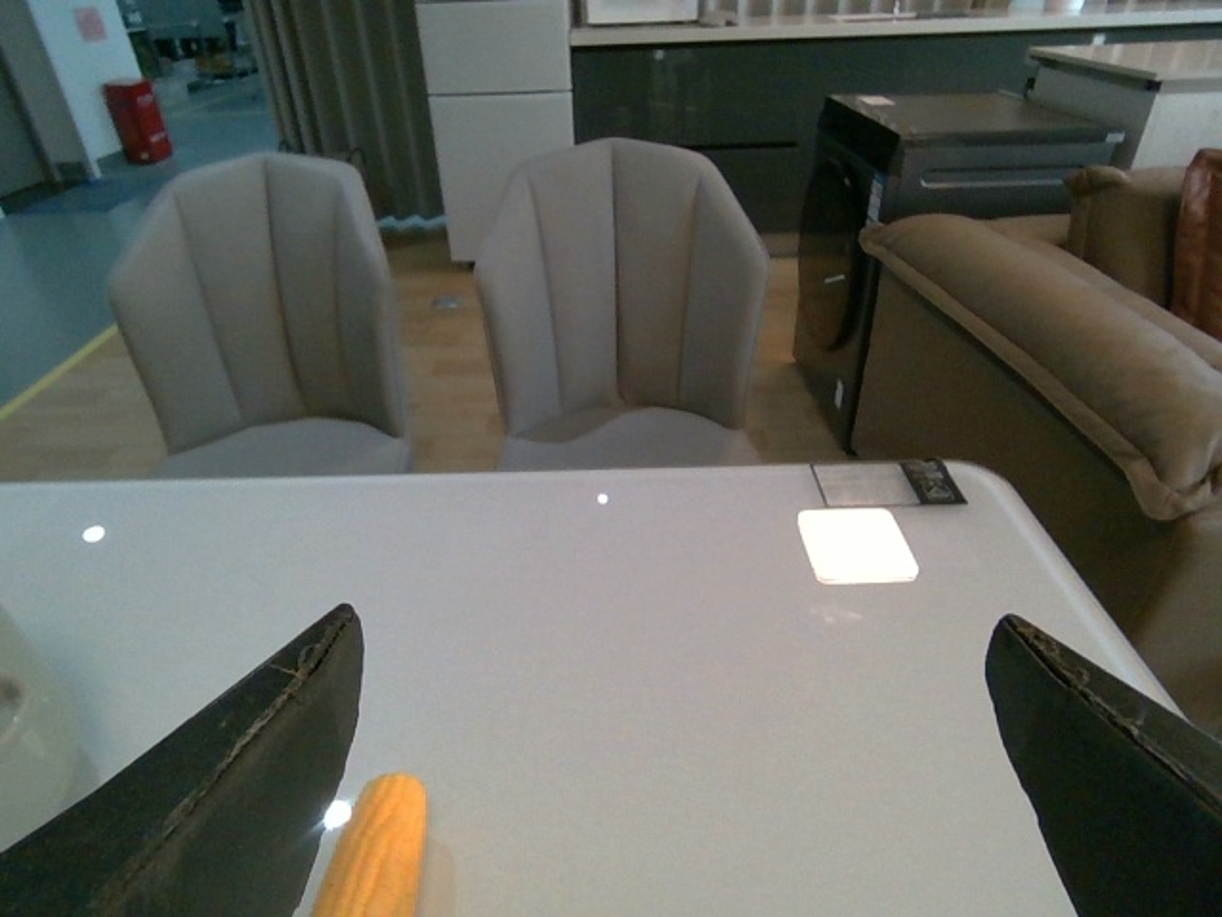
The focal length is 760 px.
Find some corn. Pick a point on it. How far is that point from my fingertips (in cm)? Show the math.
Where the fingertips would meet: at (671, 638), depth ~ 10.0 cm
Corn: at (371, 879), depth ~ 36.9 cm
Ahead = object depth - fingertip depth = 36.9 - 10.0 = 26.9 cm
Right of the fingertips ~ -12.5 cm
Down from the fingertips ~ 17.9 cm
Total distance = sqrt(ahead**2 + right**2 + down**2) = sqrt(26.9**2 + (-12.5)**2 + 17.9**2) = 34.6 cm
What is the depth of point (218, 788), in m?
0.07
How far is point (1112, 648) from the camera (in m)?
0.57
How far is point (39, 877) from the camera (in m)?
0.06
